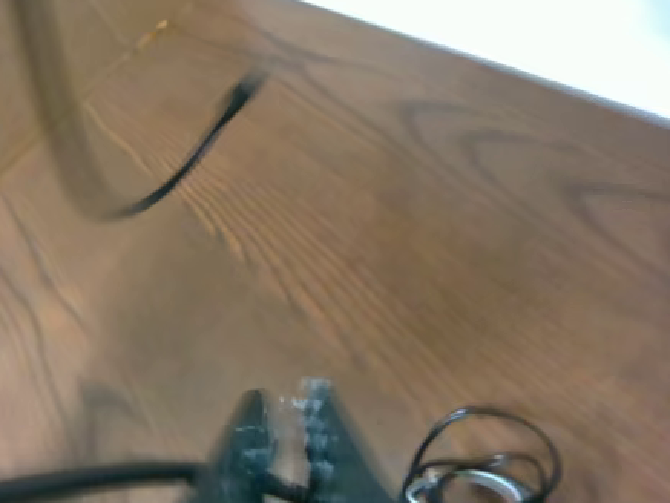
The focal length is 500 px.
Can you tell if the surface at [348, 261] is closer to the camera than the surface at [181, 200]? yes
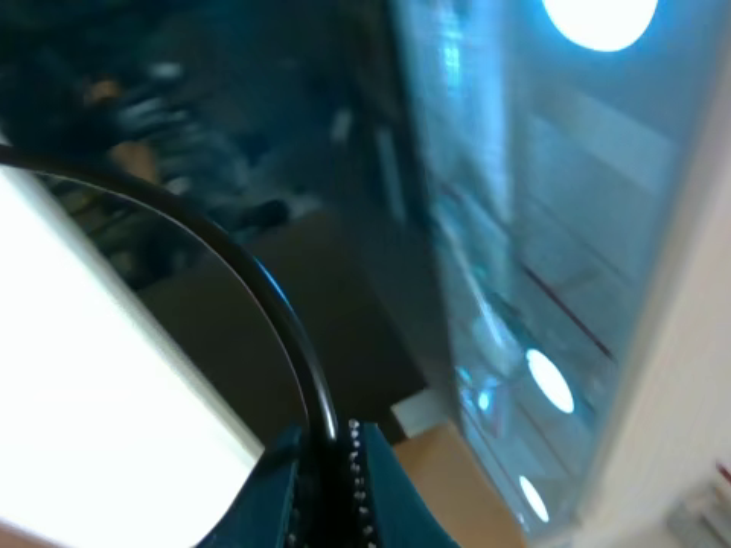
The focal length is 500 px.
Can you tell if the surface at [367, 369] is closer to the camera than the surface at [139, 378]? no
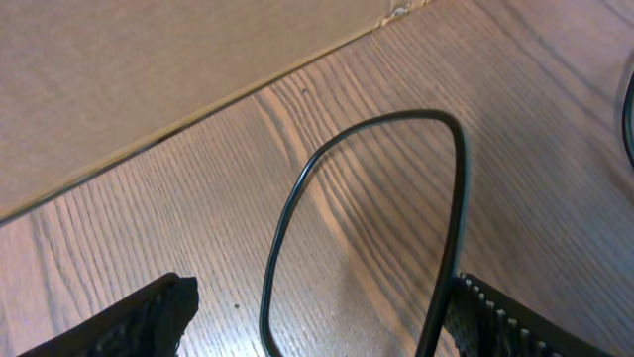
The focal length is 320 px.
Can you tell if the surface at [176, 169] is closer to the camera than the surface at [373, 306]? no
